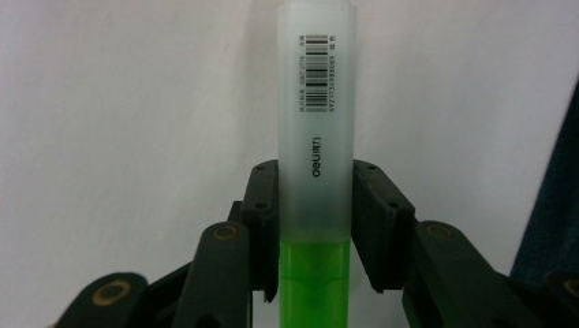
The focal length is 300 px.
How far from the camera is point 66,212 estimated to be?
0.421 feet

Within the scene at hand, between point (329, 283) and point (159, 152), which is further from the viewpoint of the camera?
point (159, 152)

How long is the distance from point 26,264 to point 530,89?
0.767ft

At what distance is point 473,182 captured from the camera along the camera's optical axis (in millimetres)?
131

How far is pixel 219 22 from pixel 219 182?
68 mm

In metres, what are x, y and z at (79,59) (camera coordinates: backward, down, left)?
(-0.125, -0.044, 0.089)

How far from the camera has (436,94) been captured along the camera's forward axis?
5.04 inches

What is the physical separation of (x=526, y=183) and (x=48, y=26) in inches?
8.57

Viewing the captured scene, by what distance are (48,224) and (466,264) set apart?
0.157 metres

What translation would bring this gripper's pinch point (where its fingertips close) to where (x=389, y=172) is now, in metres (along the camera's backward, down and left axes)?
(-0.016, -0.004, -0.034)

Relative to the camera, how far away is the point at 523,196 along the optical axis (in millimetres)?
132

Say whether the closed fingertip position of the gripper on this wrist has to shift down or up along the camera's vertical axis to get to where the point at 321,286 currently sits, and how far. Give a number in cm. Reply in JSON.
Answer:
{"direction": "down", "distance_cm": 2.9}

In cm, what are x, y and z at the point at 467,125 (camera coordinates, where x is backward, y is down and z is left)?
(-12.9, -1.7, -7.8)

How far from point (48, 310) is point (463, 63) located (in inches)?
8.36

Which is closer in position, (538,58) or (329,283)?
(329,283)

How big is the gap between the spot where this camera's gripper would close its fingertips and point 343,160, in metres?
0.029

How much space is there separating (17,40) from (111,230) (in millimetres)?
89

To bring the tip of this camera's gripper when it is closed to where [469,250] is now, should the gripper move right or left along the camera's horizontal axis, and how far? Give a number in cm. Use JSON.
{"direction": "right", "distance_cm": 2.8}

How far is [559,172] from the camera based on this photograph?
0.432 ft

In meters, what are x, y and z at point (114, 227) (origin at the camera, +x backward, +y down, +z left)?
(-0.129, 0.028, 0.077)

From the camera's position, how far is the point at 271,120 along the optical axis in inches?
5.03

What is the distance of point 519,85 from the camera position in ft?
0.422

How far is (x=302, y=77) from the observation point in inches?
3.29

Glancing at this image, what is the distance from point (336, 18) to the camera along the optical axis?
0.082 m
